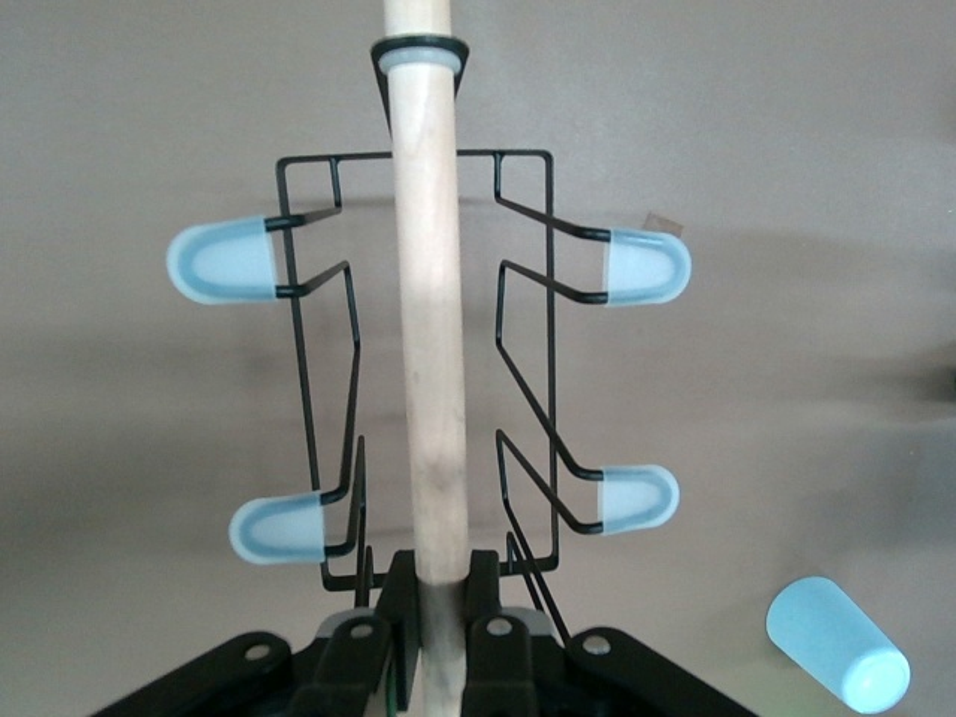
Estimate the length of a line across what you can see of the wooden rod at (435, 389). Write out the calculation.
Real size ≈ 1.3 cm
Edges: (407, 390), (464, 388)
Apparent size = sqrt((464 - 407)^2 + (390 - 388)^2) = 57 px
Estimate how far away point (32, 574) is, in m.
0.397
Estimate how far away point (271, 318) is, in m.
0.385
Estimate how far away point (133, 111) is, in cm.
34.4
